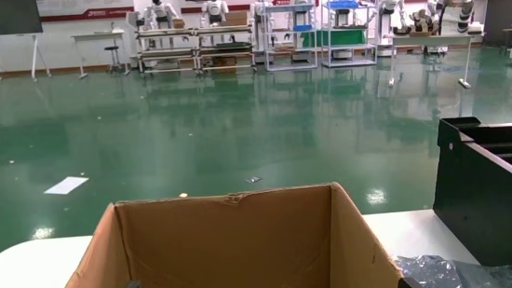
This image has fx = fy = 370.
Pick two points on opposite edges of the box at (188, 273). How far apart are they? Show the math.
Actual size: about 24.5 cm
Edge pixels: (73, 275), (397, 270)
Size in the image = sqrt((397 - 73)^2 + (275 - 270)^2) = 324 px
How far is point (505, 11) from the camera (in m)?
6.149
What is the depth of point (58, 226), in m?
2.249
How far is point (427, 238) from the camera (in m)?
0.552
